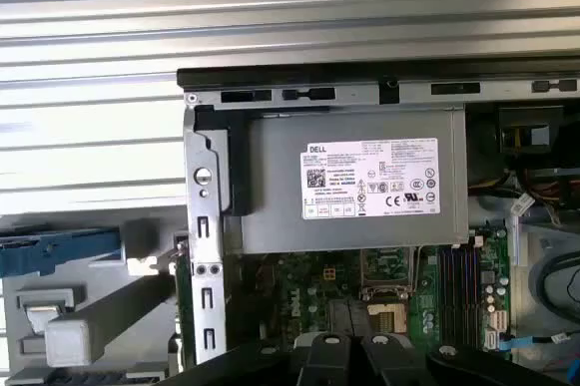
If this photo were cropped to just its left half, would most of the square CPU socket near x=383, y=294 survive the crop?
No.
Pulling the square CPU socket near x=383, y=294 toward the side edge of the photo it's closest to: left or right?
Right.
